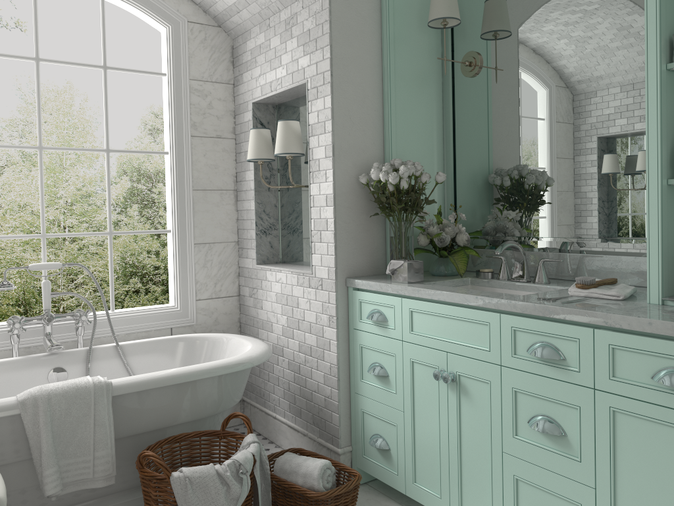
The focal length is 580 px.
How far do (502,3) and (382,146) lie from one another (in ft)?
3.28

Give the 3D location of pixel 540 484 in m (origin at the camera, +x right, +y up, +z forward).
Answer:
(0.77, -0.97, 2.22)

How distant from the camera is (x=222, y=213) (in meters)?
4.09

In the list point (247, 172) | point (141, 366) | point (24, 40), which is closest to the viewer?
point (141, 366)

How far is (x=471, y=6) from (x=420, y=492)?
2.62 meters

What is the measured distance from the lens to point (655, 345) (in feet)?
6.06

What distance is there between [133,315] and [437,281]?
1.99 m

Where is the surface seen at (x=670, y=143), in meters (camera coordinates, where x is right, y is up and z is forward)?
(1.22, 0.31, 2.13)

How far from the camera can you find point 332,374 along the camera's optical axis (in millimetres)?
3226

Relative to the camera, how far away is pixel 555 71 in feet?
9.57

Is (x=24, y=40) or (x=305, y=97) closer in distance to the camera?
(x=305, y=97)

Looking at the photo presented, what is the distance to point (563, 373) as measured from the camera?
212cm

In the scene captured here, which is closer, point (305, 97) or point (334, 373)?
point (334, 373)

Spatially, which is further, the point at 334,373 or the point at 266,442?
the point at 266,442

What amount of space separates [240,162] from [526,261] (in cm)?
212

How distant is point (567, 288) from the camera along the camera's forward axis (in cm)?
258

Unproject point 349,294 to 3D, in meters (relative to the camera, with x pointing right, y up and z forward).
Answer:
(0.07, -0.36, 3.20)

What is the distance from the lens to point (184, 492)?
2265 millimetres

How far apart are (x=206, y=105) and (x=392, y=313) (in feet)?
6.74

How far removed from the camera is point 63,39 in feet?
26.8

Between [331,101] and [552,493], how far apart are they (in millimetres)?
2103

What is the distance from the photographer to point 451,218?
318cm

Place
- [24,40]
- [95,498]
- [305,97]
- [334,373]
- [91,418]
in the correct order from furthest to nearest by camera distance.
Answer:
[24,40]
[305,97]
[334,373]
[95,498]
[91,418]
